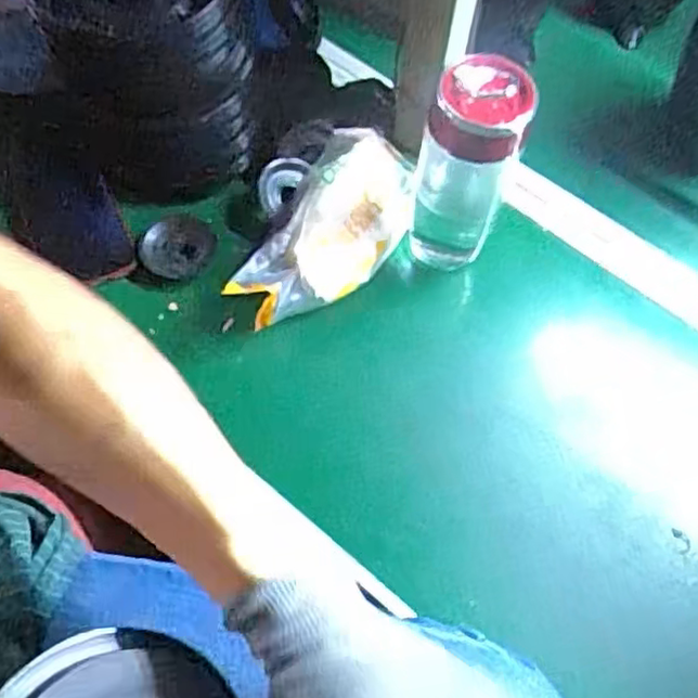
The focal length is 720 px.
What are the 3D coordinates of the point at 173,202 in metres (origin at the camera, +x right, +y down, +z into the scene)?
(-0.154, -0.130, 0.637)

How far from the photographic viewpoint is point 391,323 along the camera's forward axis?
577 mm

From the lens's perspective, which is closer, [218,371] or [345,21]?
[218,371]

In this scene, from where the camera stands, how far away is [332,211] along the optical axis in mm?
566

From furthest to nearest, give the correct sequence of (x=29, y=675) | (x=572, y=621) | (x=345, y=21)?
(x=345, y=21), (x=572, y=621), (x=29, y=675)

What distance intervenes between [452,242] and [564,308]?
0.128 m

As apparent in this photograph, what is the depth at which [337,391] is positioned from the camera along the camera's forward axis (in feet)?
1.822

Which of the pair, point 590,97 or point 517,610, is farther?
point 590,97

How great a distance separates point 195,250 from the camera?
594mm

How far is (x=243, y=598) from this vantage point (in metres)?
0.292

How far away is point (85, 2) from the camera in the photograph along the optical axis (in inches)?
21.83

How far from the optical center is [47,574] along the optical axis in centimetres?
41.3

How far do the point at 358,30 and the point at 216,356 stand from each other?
1.243 feet

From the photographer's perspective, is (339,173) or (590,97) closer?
(339,173)

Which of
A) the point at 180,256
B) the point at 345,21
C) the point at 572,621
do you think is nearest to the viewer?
the point at 572,621

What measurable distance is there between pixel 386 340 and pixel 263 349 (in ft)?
0.319

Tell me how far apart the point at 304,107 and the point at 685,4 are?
0.408 m

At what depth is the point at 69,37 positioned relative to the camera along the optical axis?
0.587 metres

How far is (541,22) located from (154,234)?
479mm

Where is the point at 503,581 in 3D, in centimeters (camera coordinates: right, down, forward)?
(11.5, 17.3, 53.6)

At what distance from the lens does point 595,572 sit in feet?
1.729

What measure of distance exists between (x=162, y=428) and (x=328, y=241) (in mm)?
281

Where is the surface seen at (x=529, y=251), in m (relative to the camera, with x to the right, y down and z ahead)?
(0.158, -0.085, 0.631)
